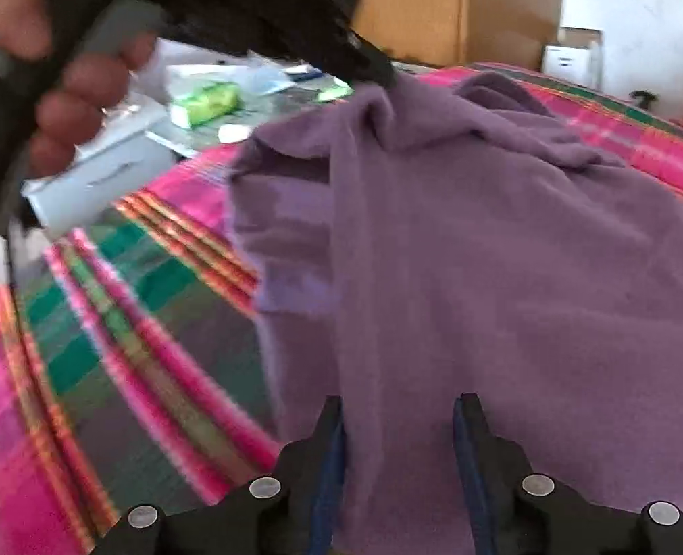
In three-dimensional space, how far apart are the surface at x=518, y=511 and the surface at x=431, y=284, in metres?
0.101
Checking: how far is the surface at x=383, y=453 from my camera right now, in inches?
4.6
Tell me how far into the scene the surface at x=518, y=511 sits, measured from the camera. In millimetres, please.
66
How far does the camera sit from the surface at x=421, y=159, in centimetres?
20.7
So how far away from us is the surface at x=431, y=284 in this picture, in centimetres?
15.7
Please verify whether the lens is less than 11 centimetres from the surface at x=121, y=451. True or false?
False
